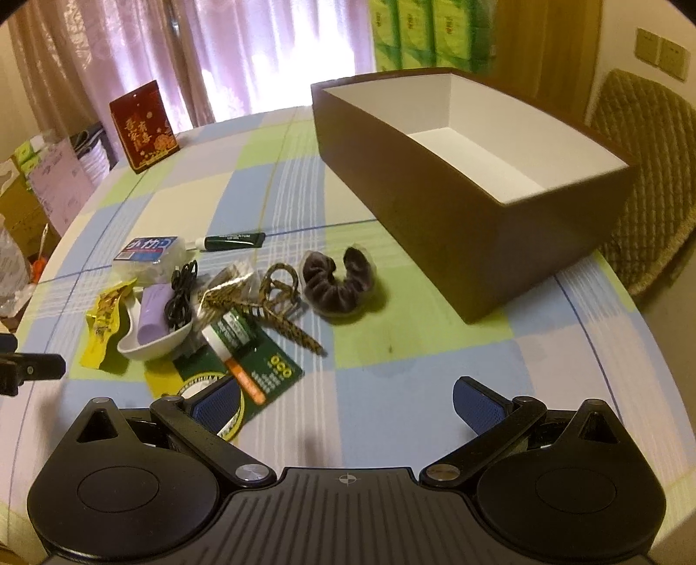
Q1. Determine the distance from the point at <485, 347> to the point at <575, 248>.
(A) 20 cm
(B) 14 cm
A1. B

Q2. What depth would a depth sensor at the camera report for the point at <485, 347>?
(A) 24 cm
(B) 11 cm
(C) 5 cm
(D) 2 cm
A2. A

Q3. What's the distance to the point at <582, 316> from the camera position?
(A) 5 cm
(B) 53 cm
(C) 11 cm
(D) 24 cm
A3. D

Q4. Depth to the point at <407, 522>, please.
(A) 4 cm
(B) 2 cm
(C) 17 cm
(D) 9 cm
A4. A

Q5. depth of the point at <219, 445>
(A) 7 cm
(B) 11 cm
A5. A

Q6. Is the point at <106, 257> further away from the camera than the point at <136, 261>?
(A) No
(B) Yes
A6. B

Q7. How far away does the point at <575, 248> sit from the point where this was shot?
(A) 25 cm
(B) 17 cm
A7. A

